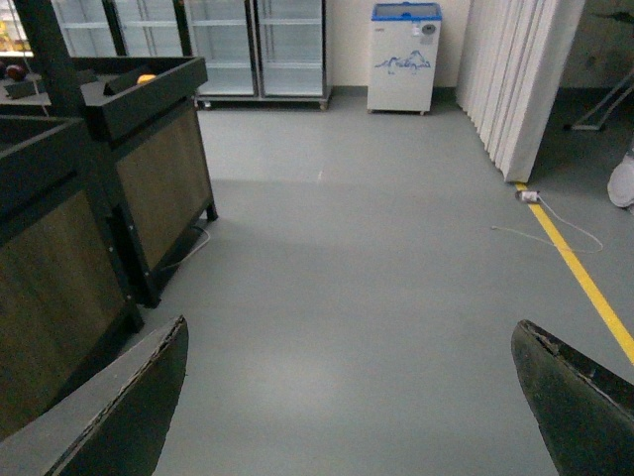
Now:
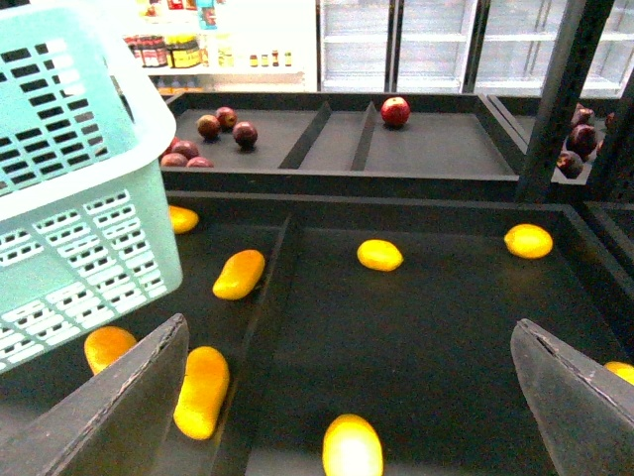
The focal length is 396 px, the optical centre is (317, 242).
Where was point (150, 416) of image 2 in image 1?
on the gripper
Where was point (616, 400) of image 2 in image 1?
on the gripper
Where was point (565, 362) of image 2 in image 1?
on the gripper
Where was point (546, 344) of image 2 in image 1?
on the gripper
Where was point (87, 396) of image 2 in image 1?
on the gripper
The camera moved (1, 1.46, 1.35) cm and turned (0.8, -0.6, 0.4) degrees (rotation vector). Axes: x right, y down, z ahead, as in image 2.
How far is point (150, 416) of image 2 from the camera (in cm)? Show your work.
In image 1: it moves with the camera, so can't triangulate
Estimated depth: about 8.1 cm
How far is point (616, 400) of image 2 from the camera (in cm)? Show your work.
In image 1: it moves with the camera, so can't triangulate
Estimated depth: about 7.0 cm
